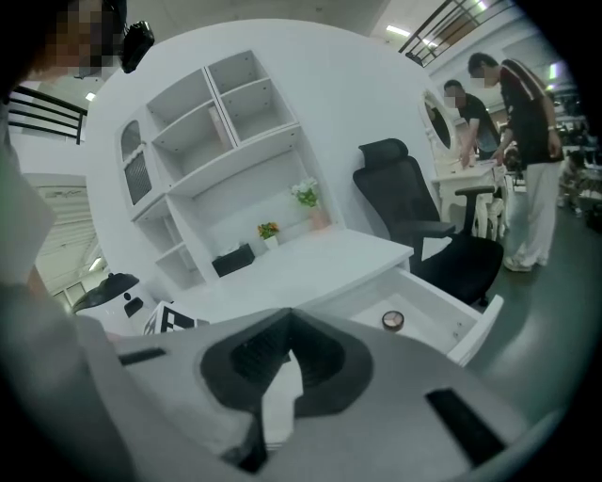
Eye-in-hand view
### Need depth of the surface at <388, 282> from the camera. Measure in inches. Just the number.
13.8

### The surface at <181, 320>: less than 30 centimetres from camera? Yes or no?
Yes.

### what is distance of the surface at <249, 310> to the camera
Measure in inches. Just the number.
12.8

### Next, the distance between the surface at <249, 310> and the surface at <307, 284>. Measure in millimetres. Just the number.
157

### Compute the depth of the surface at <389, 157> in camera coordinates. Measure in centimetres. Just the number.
70.6

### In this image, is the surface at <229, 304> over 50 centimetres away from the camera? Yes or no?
No.

